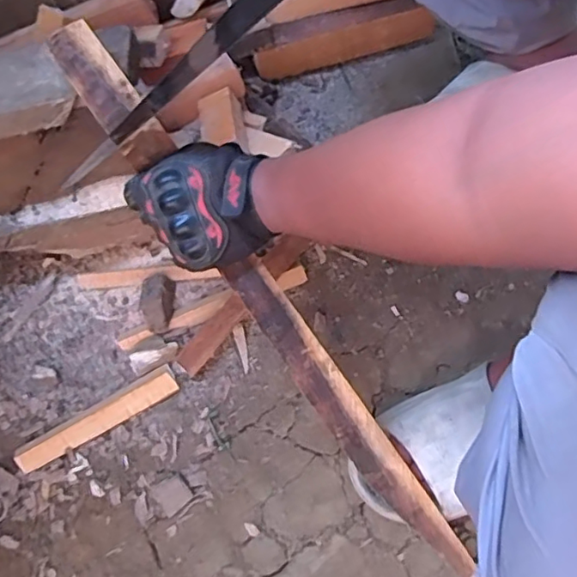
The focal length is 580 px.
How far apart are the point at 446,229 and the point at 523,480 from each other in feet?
0.401

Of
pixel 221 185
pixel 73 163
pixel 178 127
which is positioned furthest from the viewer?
pixel 178 127

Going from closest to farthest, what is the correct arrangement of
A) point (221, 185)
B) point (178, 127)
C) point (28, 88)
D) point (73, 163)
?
1. point (221, 185)
2. point (28, 88)
3. point (73, 163)
4. point (178, 127)

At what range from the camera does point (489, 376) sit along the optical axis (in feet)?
1.821

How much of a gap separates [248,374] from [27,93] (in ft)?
1.177

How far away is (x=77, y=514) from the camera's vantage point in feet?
2.084

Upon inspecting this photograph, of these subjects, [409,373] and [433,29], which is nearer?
[409,373]

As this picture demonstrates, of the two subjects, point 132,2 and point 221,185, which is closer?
point 221,185

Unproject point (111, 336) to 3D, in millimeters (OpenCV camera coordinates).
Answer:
(-203, 53, 692)

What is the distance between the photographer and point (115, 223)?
2.093 feet

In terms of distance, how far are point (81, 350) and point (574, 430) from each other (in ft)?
1.999

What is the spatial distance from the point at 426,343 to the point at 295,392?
156 mm

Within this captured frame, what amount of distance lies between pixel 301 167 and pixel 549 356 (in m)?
0.238

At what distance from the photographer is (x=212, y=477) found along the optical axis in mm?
634

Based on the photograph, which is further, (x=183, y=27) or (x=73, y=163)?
(x=183, y=27)

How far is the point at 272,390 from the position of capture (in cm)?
65.6

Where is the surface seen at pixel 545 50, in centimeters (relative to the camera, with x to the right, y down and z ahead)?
(29.5, -27.3, 63.2)

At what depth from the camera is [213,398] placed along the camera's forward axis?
65.6 cm

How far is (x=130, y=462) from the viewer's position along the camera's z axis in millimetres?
646

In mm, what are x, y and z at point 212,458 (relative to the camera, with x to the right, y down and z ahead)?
(-79, 179, 639)

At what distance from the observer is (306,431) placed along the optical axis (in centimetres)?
64.0

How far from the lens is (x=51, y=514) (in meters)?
0.637

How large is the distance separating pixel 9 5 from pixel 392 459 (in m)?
0.685
